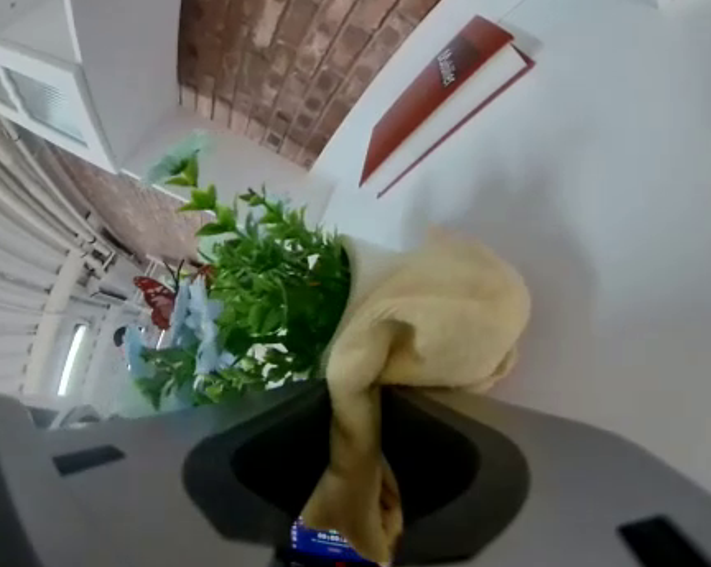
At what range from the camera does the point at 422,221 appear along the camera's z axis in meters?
0.241

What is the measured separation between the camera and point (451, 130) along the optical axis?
0.777ft

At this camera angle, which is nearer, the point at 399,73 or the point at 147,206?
the point at 399,73

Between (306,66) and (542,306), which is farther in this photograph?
(306,66)

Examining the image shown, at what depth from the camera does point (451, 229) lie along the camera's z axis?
0.199m

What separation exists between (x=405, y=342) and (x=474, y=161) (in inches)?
7.37

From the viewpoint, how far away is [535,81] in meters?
0.149

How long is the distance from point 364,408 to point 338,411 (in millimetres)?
11

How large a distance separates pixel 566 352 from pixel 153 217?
212.5 centimetres

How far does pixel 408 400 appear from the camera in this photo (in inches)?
3.45

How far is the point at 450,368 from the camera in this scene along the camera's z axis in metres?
0.099

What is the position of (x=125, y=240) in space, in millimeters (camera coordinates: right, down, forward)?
(-2775, -452, 2345)

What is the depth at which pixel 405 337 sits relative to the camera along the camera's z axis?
0.101 metres

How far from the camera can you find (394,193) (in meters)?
0.316

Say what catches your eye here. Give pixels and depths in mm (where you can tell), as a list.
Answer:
- yellow cloth (432, 314): 99 mm
- leaves (259, 301)

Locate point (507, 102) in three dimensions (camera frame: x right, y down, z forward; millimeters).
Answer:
(144, -166, 175)

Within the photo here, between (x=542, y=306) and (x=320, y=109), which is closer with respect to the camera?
(x=542, y=306)

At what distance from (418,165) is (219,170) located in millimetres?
512
